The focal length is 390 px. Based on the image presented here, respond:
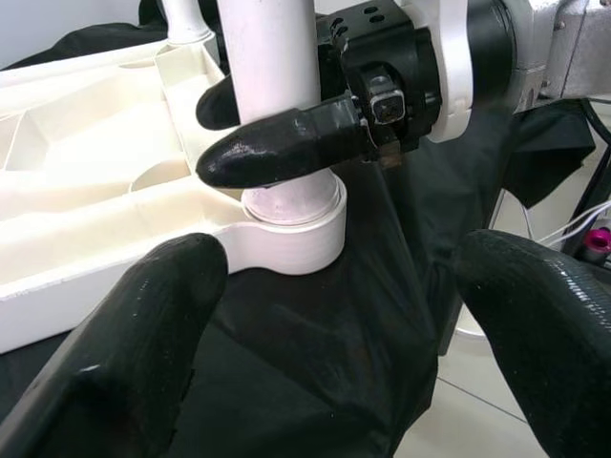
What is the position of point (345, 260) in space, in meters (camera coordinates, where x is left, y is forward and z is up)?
(-0.018, 0.205, -0.016)

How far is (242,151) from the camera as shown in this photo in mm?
142

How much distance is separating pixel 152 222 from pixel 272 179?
73 millimetres

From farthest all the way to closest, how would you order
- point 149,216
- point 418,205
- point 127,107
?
point 127,107
point 418,205
point 149,216

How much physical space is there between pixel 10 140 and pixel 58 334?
17.0cm

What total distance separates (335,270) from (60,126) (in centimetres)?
23.9

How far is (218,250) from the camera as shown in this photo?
3.81 inches

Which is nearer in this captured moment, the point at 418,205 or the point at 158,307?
the point at 158,307

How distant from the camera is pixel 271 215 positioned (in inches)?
7.14

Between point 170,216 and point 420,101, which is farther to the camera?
point 170,216

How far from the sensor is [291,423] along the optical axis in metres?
0.144

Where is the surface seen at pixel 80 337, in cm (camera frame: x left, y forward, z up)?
(3.5, 5.9, -1.6)

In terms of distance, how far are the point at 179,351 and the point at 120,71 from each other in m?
0.326

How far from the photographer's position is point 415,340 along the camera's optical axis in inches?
7.02

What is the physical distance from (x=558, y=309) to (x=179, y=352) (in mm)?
67

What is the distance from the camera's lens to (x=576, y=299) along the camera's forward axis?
0.064 meters

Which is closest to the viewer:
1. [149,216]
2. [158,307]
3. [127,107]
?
[158,307]

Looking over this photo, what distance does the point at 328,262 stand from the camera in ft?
0.658

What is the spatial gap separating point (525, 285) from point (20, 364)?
7.76 inches

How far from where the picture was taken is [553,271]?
2.75 inches

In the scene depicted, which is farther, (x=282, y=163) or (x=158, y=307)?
(x=282, y=163)

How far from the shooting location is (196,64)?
340 millimetres

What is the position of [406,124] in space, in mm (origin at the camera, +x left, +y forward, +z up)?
(-36, 148, 40)
